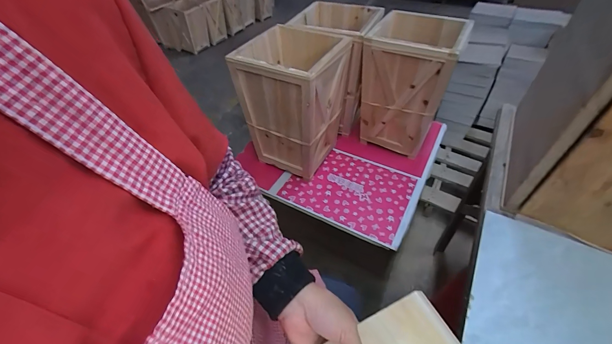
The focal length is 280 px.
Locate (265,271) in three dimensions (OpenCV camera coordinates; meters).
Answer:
(-0.047, 0.117, 0.331)

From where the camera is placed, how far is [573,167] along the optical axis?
39.1cm

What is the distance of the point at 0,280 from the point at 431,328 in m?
0.384

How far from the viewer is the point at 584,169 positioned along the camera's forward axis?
0.385 m

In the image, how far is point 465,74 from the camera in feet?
4.118

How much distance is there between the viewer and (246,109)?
0.824 m

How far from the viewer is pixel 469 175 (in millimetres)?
1308

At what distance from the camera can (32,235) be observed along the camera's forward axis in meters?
0.125

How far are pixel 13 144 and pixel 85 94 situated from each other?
40mm

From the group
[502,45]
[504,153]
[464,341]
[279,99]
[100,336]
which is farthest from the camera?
[502,45]

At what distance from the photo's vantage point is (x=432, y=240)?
3.942ft

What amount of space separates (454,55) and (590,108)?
394 millimetres

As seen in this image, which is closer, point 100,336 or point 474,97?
point 100,336

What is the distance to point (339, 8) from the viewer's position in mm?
894

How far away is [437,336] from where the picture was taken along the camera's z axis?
33.5cm

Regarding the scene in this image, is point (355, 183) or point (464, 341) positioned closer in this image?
point (464, 341)

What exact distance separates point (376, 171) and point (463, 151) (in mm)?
816

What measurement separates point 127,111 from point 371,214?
0.731 meters

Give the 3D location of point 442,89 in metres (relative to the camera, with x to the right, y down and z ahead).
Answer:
(0.373, -0.226, 0.771)

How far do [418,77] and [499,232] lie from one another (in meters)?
0.467

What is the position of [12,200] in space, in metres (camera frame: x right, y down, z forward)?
(-0.127, 0.012, 0.122)

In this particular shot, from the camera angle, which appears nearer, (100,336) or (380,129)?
(100,336)

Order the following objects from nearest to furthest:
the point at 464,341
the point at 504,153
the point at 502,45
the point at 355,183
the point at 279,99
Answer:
the point at 464,341 → the point at 504,153 → the point at 279,99 → the point at 355,183 → the point at 502,45
